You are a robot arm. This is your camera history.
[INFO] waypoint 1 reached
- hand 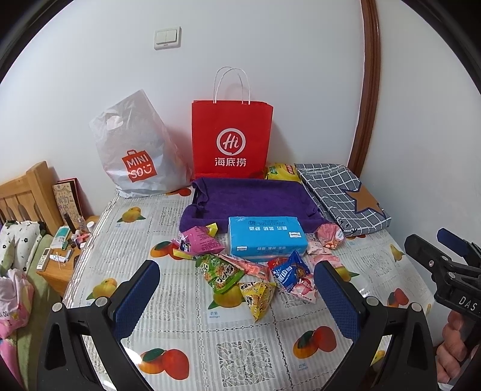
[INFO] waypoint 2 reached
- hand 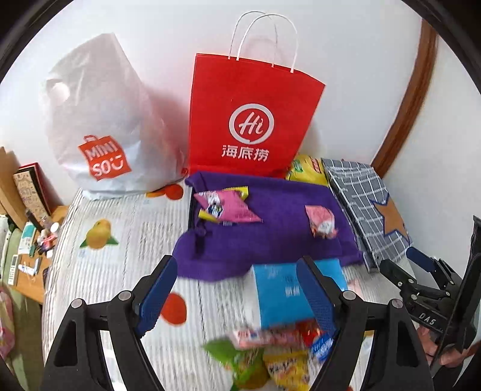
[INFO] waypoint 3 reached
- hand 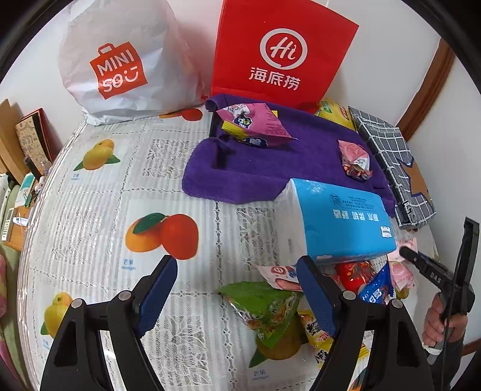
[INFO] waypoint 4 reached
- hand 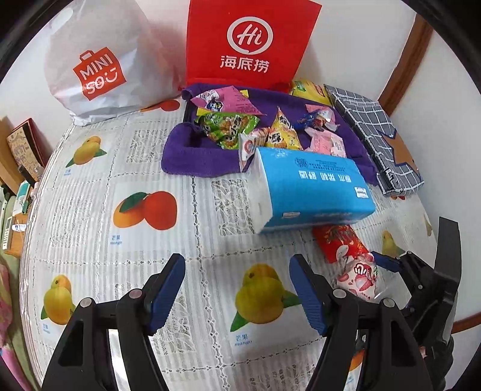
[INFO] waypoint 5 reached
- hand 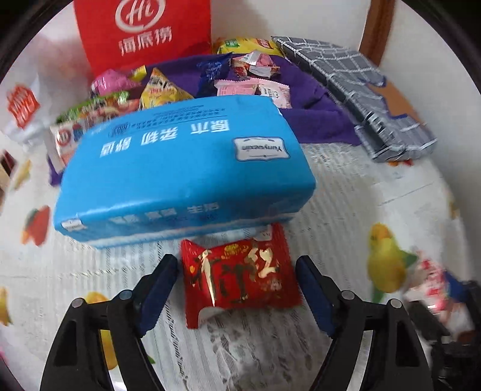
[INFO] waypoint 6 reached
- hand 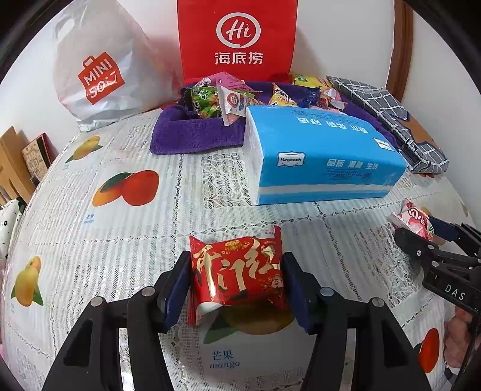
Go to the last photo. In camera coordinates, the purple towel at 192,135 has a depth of 19 centimetres.
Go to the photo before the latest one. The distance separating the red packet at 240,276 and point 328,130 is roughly 16 centimetres.
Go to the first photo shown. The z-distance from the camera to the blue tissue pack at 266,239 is 34 centimetres.
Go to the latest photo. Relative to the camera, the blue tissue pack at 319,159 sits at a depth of 12 centimetres.
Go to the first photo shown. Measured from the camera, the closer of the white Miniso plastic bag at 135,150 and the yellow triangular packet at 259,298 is the yellow triangular packet.
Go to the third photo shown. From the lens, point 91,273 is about 14 centimetres away.
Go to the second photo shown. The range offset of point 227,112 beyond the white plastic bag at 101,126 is 9 centimetres.
